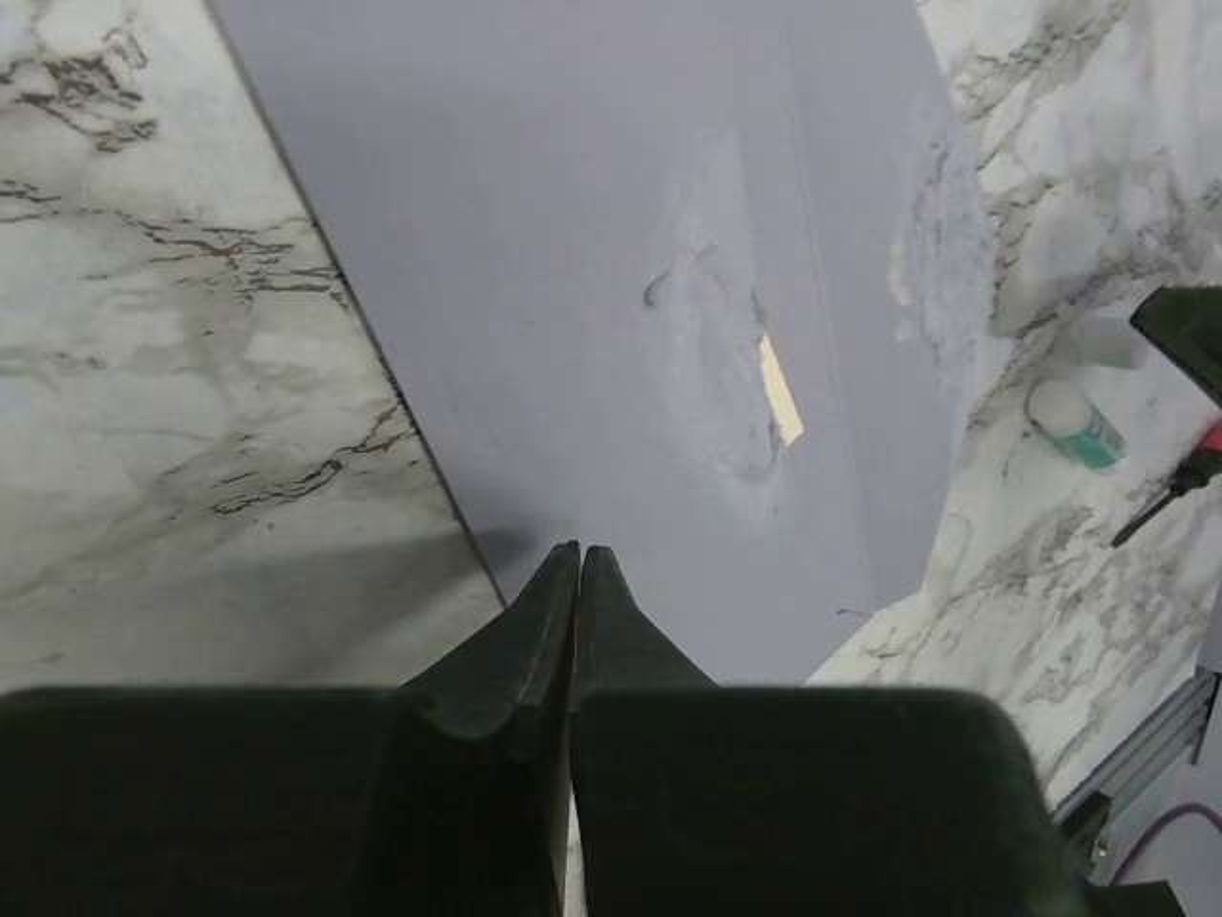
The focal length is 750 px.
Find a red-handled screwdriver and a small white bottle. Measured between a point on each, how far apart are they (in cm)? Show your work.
Red-handled screwdriver: pixel (1194, 472), depth: about 42.9 cm
Small white bottle: pixel (1062, 411), depth: about 28.2 cm
Difference in the image plane: about 16.7 cm
Depth difference = 42.9 - 28.2 = 14.7 cm
Straight-line distance = sqrt(difference in the image plane^2 + depth difference^2) = sqrt(16.7^2 + 14.7^2) = 22.2 cm
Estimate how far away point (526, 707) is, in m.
0.073
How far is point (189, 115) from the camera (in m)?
0.105
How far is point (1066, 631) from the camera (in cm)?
39.0
